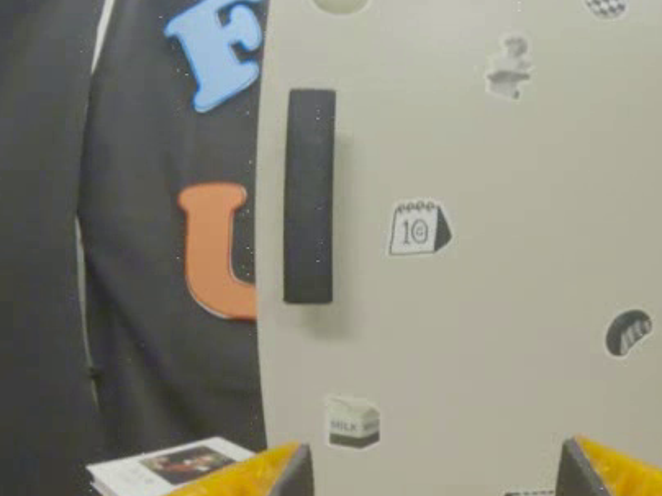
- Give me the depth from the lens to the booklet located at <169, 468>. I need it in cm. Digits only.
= 73.2
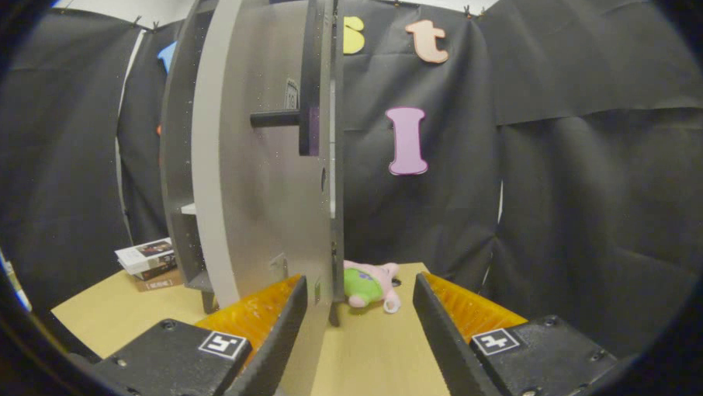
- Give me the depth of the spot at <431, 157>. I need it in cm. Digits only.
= 99.4
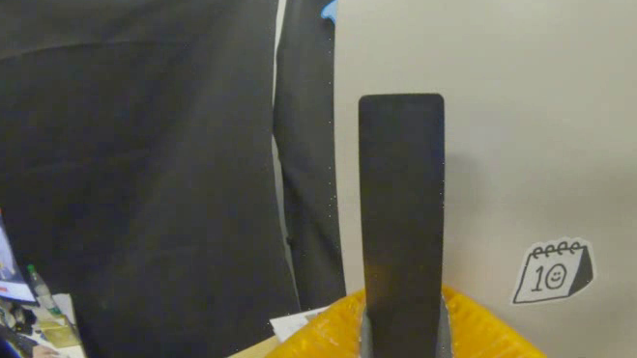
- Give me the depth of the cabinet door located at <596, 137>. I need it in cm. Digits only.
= 10.8
